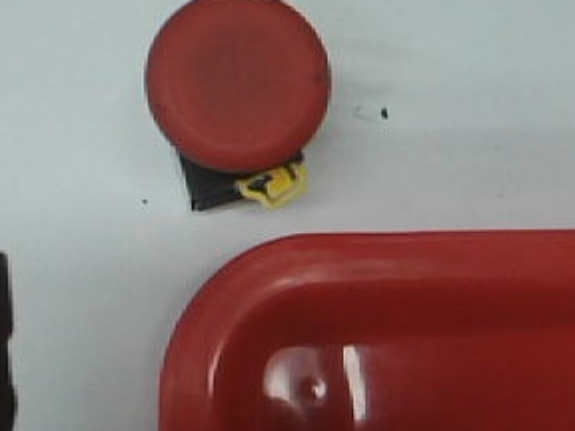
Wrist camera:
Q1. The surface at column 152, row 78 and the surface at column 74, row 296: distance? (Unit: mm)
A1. 85 millimeters.

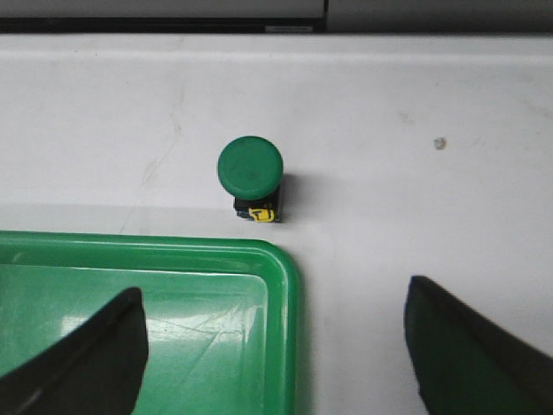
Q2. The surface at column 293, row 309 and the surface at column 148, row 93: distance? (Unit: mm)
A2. 208 millimeters.

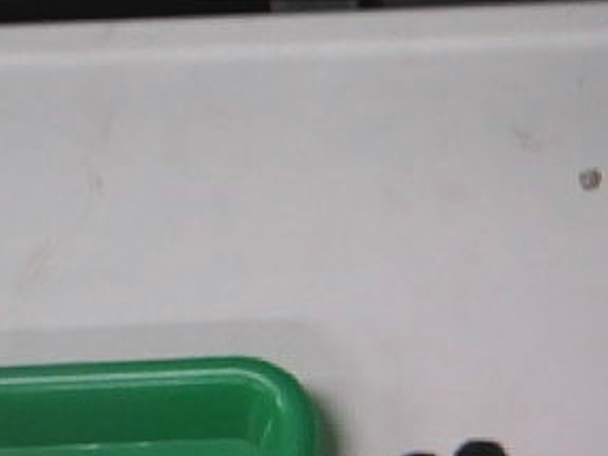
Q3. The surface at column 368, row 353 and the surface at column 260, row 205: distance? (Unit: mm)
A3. 80 millimeters.

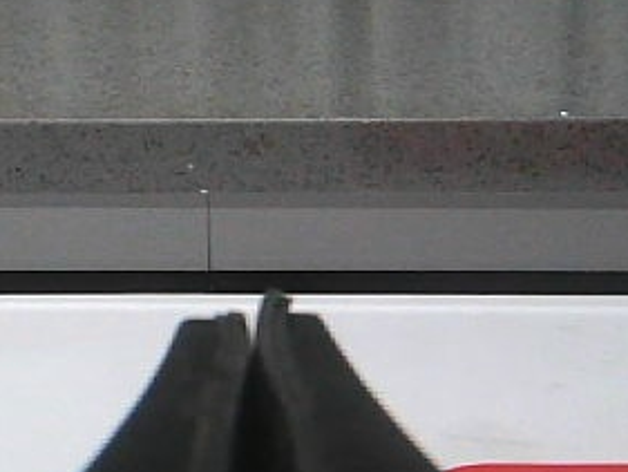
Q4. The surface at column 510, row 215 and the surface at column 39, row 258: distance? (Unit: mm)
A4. 248 millimeters.

